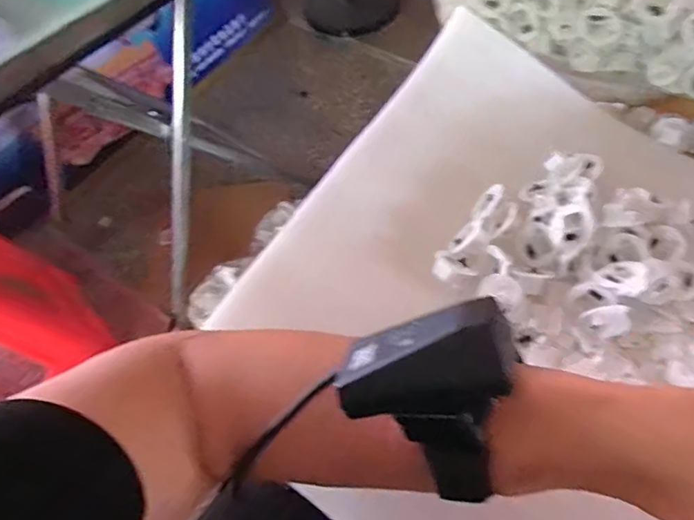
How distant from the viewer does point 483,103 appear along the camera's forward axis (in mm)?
467

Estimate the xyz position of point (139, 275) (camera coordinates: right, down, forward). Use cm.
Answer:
(-45.5, 2.9, 129.9)

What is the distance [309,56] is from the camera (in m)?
1.825

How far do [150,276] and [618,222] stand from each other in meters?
1.143

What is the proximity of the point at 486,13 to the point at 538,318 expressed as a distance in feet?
0.833

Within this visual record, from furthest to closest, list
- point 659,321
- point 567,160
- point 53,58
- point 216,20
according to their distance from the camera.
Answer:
point 216,20
point 53,58
point 567,160
point 659,321

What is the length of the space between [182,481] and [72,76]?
706mm

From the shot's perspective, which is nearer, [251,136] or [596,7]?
[596,7]

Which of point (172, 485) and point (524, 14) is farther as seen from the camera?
point (524, 14)

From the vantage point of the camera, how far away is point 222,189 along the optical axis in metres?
1.414

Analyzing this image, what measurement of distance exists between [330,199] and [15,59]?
47.6 centimetres

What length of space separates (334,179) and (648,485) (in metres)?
0.286

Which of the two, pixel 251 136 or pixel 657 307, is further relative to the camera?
pixel 251 136

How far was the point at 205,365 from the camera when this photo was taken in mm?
277

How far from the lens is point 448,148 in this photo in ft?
1.525

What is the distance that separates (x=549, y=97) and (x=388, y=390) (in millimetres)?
387

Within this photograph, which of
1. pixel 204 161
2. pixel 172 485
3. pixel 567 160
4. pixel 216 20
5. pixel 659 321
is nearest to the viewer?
pixel 172 485

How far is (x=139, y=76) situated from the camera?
1.437 m

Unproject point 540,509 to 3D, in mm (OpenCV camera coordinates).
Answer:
(124, 158, 334)

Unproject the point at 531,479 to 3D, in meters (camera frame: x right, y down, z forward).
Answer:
(0.078, 0.092, 0.220)

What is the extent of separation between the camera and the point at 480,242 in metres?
0.379

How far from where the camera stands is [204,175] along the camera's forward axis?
1363 mm

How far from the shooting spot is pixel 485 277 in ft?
1.189
